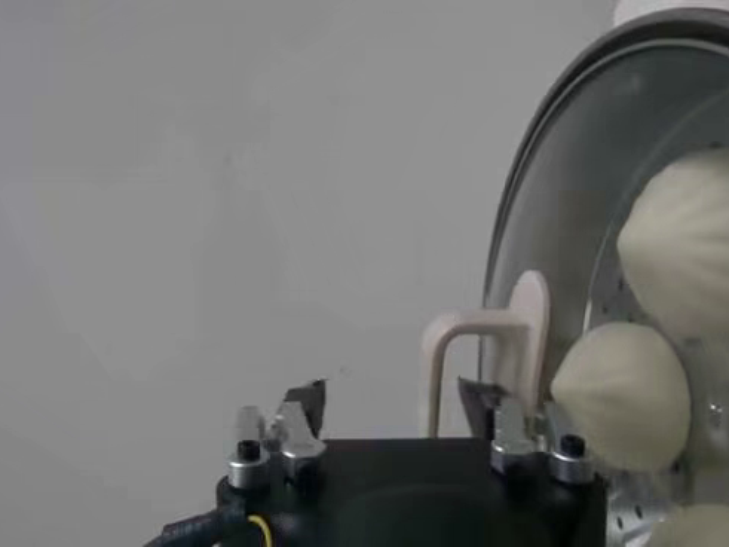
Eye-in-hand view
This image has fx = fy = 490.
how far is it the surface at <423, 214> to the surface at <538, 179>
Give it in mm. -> 266mm
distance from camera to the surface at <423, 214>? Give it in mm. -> 543mm
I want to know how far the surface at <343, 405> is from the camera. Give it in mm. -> 552mm
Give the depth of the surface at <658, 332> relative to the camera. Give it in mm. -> 250mm
